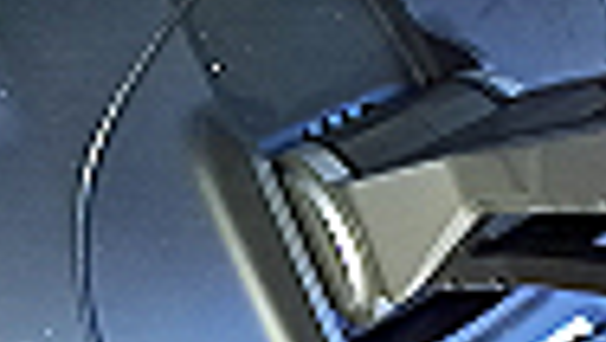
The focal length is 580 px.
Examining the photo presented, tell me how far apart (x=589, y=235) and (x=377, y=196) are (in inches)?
4.13

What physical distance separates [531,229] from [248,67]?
0.275 m

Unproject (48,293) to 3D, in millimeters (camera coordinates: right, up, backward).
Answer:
(-165, -79, -374)

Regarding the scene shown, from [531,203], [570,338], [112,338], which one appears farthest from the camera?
[570,338]

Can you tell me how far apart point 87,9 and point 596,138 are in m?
0.352

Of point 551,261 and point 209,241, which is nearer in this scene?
point 551,261

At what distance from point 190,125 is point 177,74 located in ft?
0.136

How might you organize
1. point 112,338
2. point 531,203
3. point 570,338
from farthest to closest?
point 570,338, point 112,338, point 531,203

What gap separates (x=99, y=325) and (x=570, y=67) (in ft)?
1.550

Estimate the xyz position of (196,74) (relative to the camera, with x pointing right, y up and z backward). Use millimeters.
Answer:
(-81, 74, -434)

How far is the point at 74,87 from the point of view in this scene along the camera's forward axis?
40.3 centimetres

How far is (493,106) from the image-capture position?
39.0cm

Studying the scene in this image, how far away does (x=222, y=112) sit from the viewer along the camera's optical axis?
1.416 feet

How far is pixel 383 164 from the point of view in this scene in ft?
1.159

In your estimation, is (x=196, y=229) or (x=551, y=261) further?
(x=196, y=229)

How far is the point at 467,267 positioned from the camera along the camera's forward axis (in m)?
0.301

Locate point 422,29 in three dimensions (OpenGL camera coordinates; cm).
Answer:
(10.6, 12.7, -51.2)

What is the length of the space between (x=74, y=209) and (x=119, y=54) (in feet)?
0.385

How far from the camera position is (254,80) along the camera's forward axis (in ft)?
1.576

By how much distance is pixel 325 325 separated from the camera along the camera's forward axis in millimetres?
394

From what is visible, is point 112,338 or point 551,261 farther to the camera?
point 112,338

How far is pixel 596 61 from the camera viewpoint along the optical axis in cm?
56.9

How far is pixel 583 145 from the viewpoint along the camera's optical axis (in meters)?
0.223
